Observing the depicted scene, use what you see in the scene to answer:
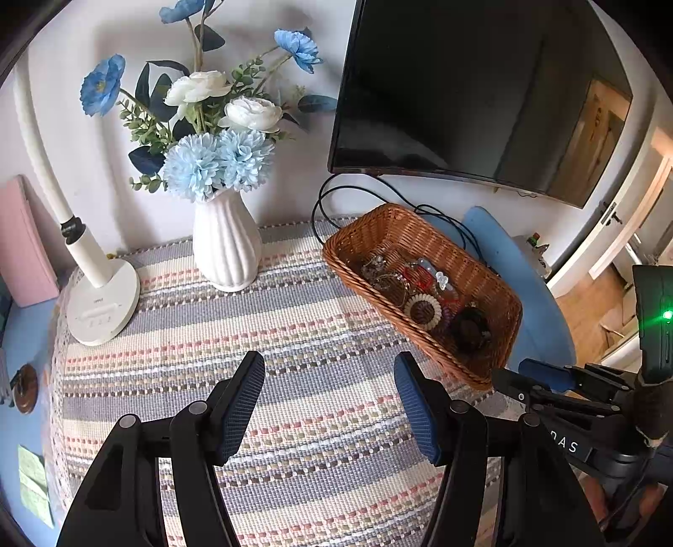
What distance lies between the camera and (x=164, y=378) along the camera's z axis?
0.876 ft

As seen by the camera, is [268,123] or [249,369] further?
[268,123]

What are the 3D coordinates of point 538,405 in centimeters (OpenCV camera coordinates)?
(12.8, 7.3, 10.9)

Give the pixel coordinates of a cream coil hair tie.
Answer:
(423, 310)

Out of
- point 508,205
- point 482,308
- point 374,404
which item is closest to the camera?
point 374,404

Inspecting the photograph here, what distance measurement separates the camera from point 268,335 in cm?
32.9

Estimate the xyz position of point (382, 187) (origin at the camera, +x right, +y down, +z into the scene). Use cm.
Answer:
(9.7, -18.9, 46.4)

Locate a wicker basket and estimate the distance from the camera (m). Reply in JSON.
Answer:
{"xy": [473, 264], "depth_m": 0.374}

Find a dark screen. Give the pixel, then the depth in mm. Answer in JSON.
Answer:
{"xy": [463, 84], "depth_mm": 219}

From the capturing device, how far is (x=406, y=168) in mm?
311

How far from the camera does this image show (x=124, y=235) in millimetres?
351

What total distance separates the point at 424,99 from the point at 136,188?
33.7 cm

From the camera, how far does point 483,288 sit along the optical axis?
37.2 cm

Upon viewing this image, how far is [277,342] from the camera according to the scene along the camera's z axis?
325 mm

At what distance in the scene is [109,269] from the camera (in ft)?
1.031

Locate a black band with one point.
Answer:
(469, 328)

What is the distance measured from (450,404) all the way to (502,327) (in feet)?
1.090

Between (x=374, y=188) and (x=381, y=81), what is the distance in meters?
0.253

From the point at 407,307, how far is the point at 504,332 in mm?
157

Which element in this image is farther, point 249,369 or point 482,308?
point 482,308

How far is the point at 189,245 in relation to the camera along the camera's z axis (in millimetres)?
394
